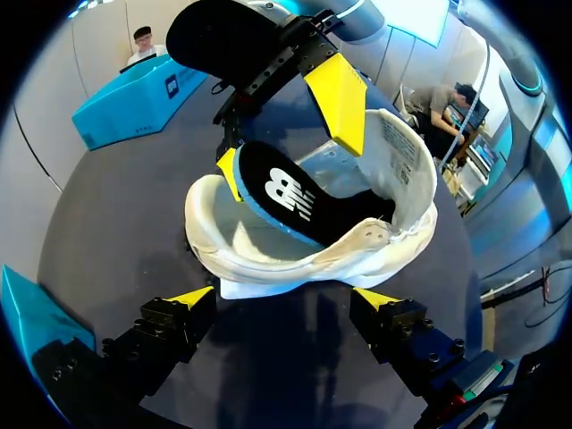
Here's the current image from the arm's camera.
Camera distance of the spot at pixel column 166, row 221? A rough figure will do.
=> 22 centimetres
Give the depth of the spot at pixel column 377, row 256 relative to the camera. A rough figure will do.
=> 15 centimetres
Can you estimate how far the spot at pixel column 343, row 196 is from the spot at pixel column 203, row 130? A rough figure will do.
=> 30 centimetres
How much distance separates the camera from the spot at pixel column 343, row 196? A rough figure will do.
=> 17 centimetres
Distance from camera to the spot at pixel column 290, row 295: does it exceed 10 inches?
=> No
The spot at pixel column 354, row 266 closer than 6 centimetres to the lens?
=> No
